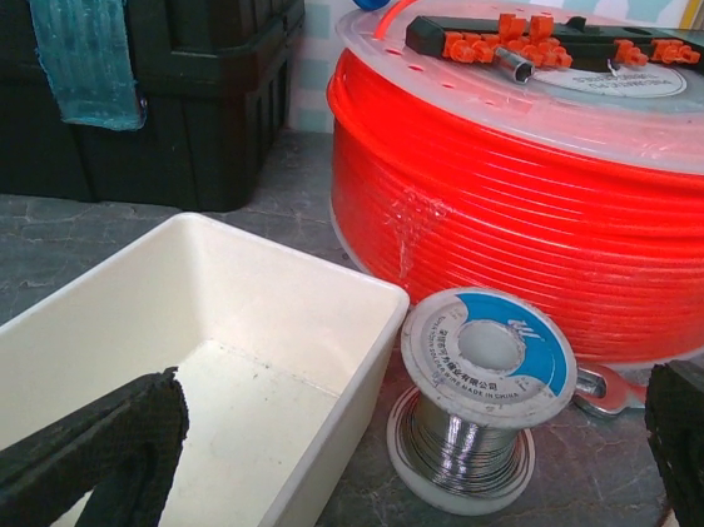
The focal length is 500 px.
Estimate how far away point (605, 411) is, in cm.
23.5
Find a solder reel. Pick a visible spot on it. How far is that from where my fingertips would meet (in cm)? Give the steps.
Where the fingertips would meet: at (398, 397), depth: about 9.6 cm
Solder reel: at (486, 353), depth: about 18.2 cm
Forward = object depth - fingertip depth = 18.2 - 9.6 = 8.6 cm
Right of the fingertips: about 3.3 cm
Down from the fingertips: about 1.3 cm
Distance = sqrt(forward^2 + right^2 + down^2) = sqrt(8.6^2 + 3.3^2 + 1.3^2) = 9.3 cm
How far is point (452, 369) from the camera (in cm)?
17.3
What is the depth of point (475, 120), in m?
0.208
